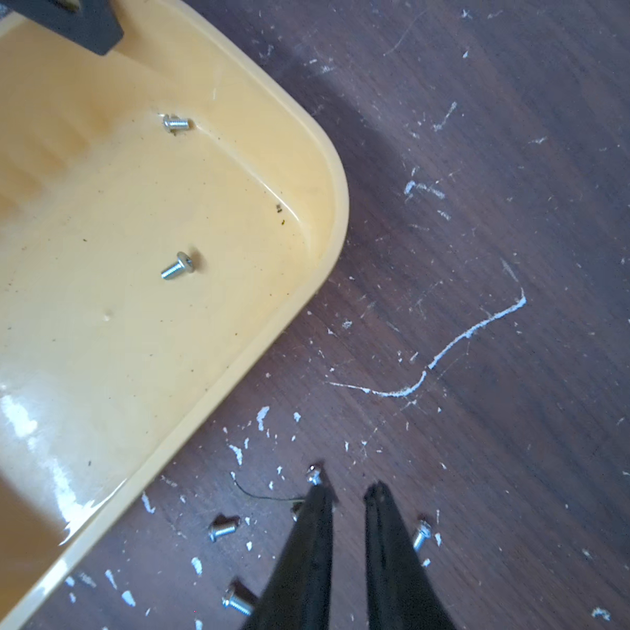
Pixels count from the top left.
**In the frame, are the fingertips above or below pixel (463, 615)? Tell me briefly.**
In the frame, the fingertips are above pixel (463, 615).

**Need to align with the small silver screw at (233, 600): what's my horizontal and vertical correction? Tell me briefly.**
59 mm left and 122 mm down in the gripper frame.

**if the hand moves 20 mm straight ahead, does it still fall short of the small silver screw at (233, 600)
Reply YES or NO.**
YES

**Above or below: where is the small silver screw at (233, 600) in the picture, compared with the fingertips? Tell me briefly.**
The small silver screw at (233, 600) appears below the fingertips in the picture.

